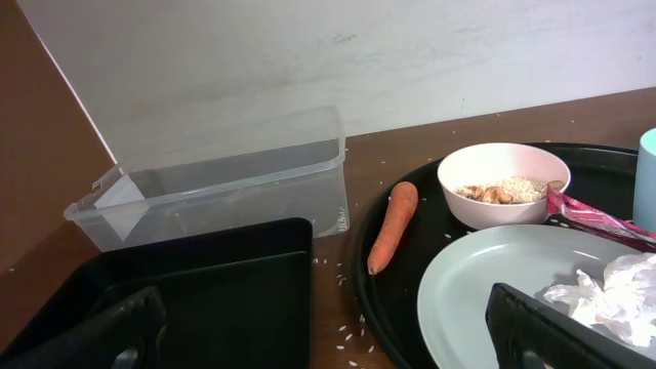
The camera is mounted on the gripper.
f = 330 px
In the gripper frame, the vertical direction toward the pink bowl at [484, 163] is down.
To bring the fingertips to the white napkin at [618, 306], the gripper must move 20.2 cm right, 10.4 cm down and 9.8 cm forward.
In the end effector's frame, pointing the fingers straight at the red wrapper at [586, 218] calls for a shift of 21.3 cm right and 7.2 cm down.
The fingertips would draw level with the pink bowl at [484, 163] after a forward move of 28.1 cm.
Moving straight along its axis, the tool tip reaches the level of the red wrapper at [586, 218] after 16.1 cm.
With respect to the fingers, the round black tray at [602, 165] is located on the right.
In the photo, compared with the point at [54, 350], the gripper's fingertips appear higher.
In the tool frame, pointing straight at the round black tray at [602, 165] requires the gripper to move down.
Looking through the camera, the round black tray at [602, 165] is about 38.0 cm away.
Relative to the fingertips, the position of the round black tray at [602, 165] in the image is higher.
